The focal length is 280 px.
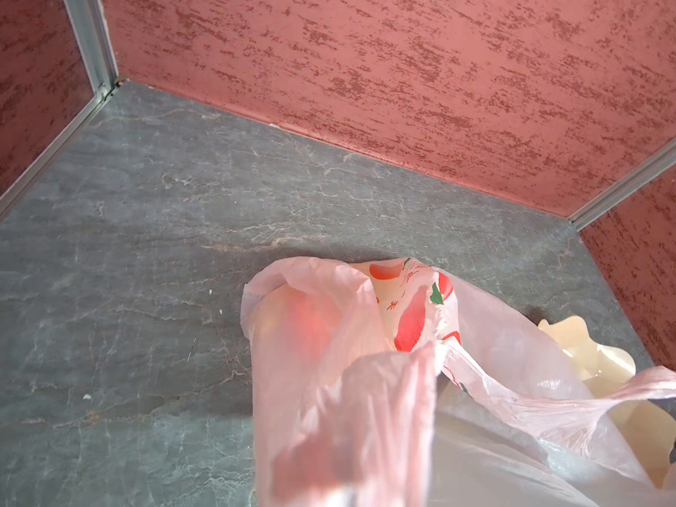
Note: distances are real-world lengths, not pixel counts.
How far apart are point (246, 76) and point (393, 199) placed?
0.361 metres

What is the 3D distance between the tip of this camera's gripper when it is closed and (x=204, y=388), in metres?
0.276

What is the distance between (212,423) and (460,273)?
45.2 centimetres

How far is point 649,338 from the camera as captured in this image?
25.45 inches

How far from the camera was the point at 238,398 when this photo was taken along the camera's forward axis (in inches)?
12.51

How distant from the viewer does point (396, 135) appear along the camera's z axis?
2.078 feet

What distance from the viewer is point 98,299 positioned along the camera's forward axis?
1.073 feet

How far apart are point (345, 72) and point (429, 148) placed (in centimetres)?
24.9

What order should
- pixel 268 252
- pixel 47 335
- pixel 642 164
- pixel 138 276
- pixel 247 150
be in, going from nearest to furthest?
1. pixel 47 335
2. pixel 138 276
3. pixel 268 252
4. pixel 247 150
5. pixel 642 164

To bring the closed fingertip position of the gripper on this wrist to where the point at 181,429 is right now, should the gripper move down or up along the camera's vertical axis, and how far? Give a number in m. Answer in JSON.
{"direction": "down", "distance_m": 0.113}

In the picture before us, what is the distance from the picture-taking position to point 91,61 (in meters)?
0.504

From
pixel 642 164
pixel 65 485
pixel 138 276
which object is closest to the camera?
pixel 65 485

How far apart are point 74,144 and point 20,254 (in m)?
0.179

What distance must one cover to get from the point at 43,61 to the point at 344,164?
1.580ft

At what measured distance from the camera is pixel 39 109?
1.424ft

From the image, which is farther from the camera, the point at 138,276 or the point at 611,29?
the point at 611,29

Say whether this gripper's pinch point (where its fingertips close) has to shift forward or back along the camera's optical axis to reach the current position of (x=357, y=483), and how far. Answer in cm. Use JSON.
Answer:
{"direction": "back", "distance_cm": 3.2}

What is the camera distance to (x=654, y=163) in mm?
669

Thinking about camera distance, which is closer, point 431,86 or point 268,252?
point 268,252

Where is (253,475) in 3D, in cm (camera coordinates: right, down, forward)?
(-8.3, 20.5, 28.7)

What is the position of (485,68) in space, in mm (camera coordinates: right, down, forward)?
(276, -323, 521)

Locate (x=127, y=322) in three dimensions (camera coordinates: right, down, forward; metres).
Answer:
(-0.233, 0.071, 0.324)

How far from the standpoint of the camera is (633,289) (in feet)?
2.253

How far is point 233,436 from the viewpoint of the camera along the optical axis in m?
0.298

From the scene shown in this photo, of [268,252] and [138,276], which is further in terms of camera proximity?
[268,252]

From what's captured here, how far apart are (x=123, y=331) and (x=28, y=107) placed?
0.354 meters

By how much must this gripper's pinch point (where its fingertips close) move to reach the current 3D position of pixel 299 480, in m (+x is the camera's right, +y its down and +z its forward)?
(-0.018, 0.037, 0.025)
